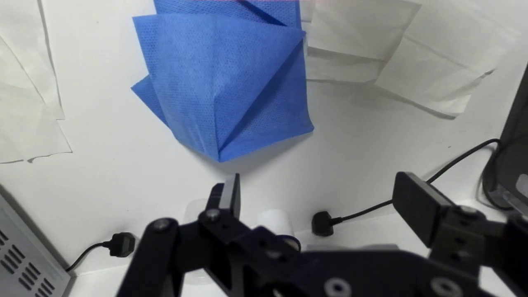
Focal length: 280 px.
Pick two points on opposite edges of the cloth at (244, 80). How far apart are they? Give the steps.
True size ≈ 24.9 cm
Opposite edges: (141, 80), (305, 80)
Apparent size = 305 − 141 = 164 px
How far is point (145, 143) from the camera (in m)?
0.480
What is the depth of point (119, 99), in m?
0.434
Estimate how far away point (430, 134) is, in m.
0.544
